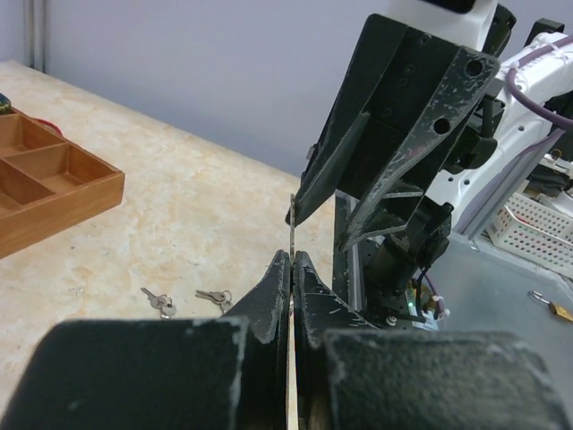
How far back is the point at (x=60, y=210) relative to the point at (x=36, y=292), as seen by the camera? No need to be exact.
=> 2 in
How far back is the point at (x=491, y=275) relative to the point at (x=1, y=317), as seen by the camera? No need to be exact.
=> 16 in
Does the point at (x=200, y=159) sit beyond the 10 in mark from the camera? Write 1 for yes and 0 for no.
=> 1
